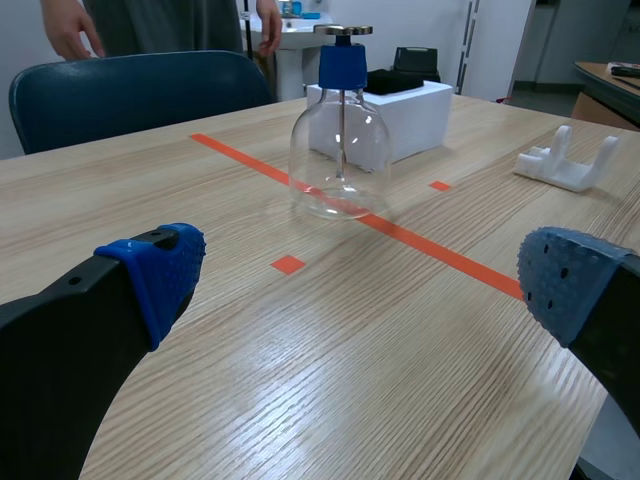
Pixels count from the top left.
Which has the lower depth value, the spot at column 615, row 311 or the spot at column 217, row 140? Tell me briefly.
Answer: the spot at column 615, row 311
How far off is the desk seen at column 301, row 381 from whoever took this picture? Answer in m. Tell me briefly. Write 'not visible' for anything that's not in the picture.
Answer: Approximately 0.212 m.
